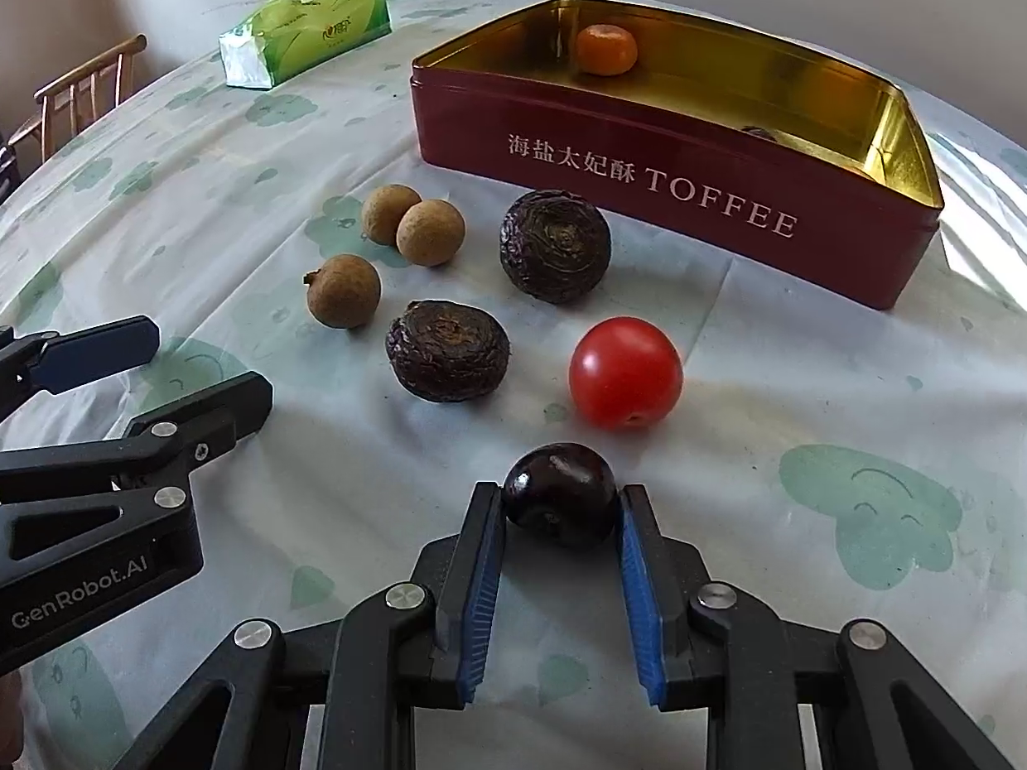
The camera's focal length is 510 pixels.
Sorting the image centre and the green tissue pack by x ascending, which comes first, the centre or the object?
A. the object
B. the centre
A. the object

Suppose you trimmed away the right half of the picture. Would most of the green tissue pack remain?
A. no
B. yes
B. yes

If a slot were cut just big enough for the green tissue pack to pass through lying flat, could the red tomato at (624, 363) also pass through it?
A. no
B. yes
B. yes

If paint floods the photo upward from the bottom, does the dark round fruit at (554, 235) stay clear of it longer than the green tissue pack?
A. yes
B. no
B. no

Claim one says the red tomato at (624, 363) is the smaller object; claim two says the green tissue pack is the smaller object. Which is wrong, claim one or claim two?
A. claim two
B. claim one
A. claim two

